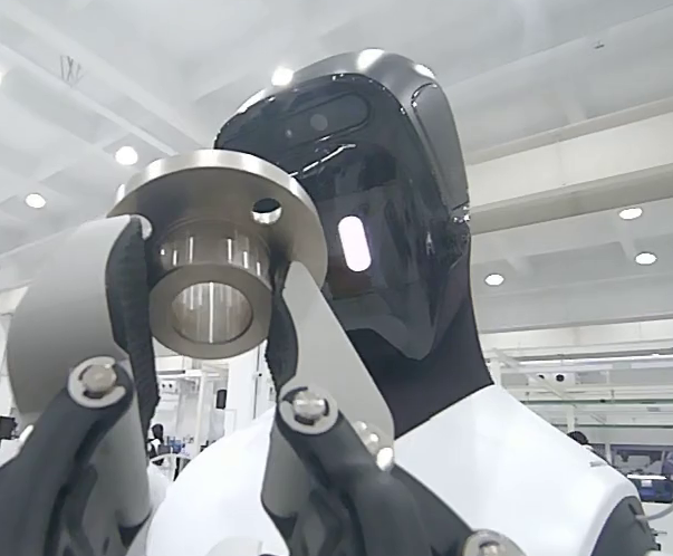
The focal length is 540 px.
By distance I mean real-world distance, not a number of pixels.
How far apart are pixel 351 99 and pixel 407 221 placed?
0.086m

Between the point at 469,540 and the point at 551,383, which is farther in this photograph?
the point at 551,383

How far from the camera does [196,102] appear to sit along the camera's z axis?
3.878 m

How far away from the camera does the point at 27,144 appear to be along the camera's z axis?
4.213 metres

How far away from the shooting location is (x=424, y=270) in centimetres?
37.9

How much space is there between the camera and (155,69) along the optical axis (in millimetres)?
3584

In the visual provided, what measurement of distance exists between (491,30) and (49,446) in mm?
4069

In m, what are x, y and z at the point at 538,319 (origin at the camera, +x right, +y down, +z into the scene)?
(2.020, 0.427, 6.049)

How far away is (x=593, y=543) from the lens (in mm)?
284

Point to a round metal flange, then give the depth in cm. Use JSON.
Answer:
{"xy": [223, 213], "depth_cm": 11.8}

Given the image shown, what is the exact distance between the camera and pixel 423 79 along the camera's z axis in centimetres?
38.3

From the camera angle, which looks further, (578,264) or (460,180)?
(578,264)

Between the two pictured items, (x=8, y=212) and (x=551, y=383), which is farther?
(x=551, y=383)

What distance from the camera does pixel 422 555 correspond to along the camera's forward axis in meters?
0.074

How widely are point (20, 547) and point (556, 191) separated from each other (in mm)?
4827

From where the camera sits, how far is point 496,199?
4.683m

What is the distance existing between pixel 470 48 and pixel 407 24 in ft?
1.552

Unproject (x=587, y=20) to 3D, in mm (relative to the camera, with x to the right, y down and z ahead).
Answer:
(1545, -1604, 3682)
